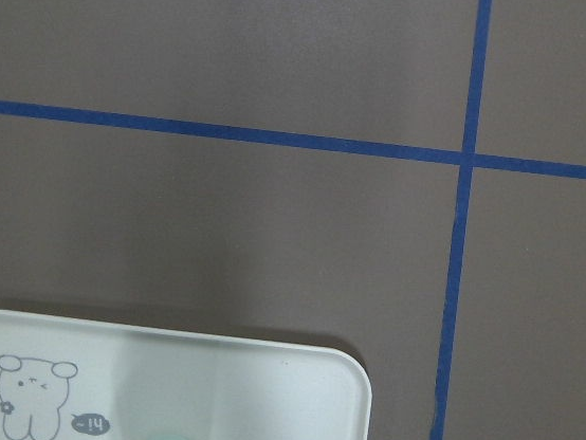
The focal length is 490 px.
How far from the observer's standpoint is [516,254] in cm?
37.5

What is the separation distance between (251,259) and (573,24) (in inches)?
11.96

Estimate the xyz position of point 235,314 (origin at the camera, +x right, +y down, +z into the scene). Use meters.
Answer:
(-0.044, 0.072, 0.370)

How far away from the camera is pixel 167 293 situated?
368 mm

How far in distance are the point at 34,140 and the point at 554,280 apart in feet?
1.341

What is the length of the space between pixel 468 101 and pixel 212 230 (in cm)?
21.7

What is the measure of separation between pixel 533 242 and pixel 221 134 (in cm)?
25.1

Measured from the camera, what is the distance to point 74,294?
36.5cm

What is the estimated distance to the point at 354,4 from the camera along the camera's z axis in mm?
368

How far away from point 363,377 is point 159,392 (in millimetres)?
153

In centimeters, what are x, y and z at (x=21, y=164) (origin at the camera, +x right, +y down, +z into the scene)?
(-20.5, -4.2, 36.3)

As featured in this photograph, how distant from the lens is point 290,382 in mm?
368

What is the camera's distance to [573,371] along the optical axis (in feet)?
1.240

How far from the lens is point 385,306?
0.373 m

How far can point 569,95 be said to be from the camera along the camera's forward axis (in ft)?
1.226

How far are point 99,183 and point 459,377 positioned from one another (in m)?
0.310

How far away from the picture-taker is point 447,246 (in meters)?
0.373

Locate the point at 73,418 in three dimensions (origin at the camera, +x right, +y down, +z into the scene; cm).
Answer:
(-16.4, 14.8, 36.3)
